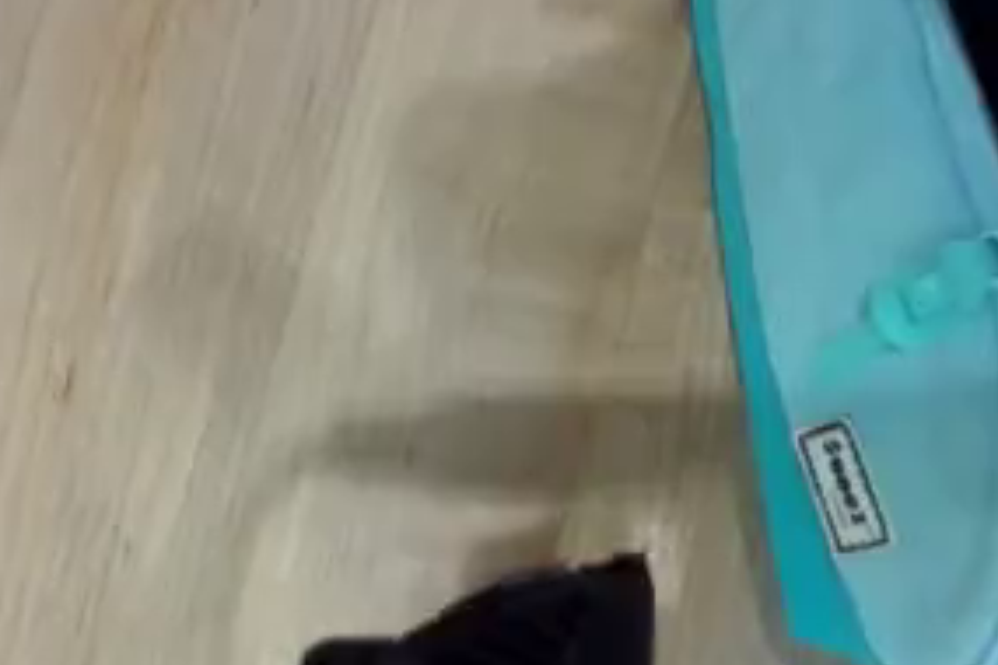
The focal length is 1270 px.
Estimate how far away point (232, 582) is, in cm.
35.9
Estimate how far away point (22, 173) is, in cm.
36.3
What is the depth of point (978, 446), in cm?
27.7
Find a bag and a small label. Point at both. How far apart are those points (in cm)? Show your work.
Bag: pixel (898, 197), depth ≈ 27.9 cm
Small label: pixel (852, 512), depth ≈ 31.7 cm
Gap across the image ≈ 7.0 cm
Depth gap = 31.7 − 27.9 = 3.8 cm
Straight-line distance = √(gap across the image² + depth gap²) = √(7.0² + 3.8²) = 8.0 cm
